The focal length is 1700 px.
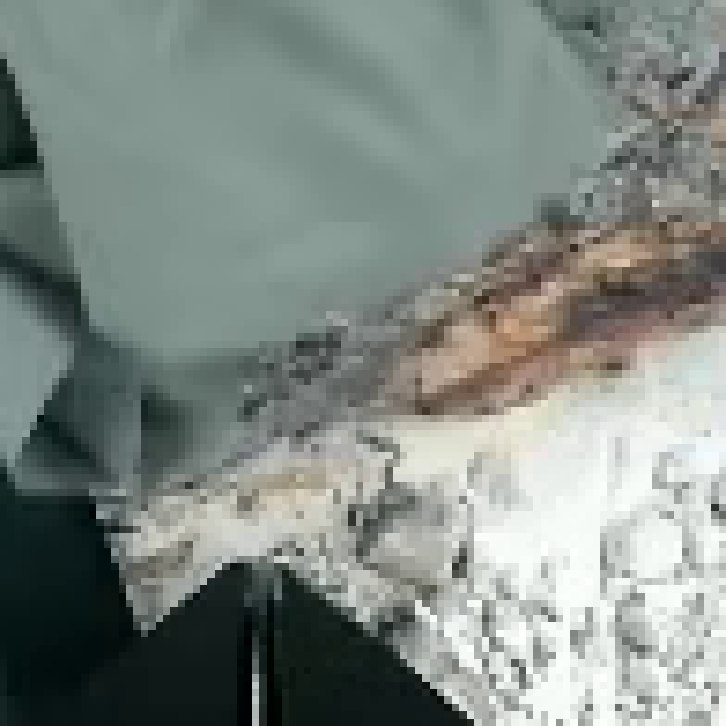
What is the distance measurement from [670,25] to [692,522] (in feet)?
0.59

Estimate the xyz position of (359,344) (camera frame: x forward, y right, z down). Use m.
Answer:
(0.520, -0.001, -0.006)

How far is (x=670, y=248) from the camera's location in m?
0.52

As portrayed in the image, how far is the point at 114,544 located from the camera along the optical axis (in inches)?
19.85

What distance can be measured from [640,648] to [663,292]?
0.11 m

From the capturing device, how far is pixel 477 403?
50.1 centimetres

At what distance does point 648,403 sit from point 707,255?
0.176 feet

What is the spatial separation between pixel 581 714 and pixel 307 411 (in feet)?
0.41

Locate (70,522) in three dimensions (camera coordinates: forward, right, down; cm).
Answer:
(52.3, -9.1, 5.0)

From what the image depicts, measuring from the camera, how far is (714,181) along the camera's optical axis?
528 millimetres

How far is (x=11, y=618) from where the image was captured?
0.51 meters

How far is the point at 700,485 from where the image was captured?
0.47m

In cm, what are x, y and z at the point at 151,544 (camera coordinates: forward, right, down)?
(50.3, -6.3, 5.4)

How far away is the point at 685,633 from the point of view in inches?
17.84

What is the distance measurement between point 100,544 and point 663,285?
18.5cm

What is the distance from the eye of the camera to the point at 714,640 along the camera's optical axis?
1.479ft

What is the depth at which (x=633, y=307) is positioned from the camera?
50.8 centimetres
